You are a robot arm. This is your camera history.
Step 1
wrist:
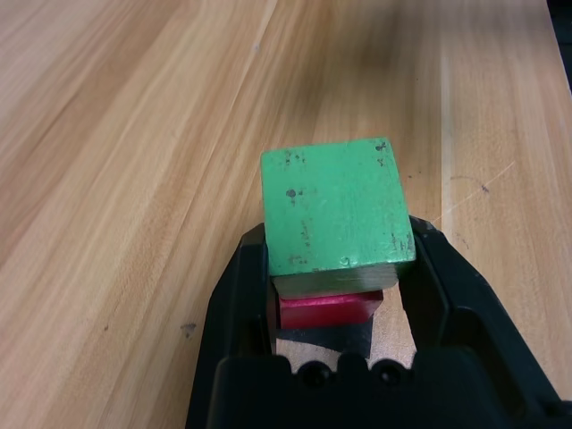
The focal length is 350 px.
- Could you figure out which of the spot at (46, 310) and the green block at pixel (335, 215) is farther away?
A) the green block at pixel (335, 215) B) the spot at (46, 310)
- B) the spot at (46, 310)
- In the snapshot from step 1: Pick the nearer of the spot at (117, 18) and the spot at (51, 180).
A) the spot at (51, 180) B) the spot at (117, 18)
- A) the spot at (51, 180)
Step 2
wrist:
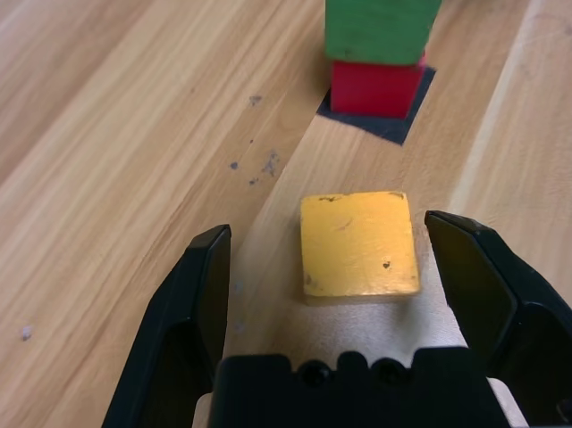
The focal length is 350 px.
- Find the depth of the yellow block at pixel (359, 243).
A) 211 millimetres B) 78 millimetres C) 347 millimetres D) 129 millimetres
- D) 129 millimetres
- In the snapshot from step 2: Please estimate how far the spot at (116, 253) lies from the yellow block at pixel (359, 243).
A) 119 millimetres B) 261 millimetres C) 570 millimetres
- A) 119 millimetres
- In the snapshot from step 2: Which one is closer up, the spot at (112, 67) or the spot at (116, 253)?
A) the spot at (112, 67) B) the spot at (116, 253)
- B) the spot at (116, 253)
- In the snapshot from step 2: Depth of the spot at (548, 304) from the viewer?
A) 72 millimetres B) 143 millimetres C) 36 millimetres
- A) 72 millimetres
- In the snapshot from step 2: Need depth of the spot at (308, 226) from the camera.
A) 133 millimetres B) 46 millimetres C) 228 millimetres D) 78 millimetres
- A) 133 millimetres
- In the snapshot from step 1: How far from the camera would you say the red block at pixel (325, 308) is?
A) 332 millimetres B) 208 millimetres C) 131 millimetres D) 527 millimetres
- C) 131 millimetres
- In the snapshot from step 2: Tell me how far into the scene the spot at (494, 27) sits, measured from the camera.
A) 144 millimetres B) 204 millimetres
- B) 204 millimetres
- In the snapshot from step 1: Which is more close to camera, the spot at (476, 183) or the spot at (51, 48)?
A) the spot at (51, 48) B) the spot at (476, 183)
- B) the spot at (476, 183)
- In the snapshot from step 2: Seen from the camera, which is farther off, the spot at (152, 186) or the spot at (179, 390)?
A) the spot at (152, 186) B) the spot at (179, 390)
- A) the spot at (152, 186)
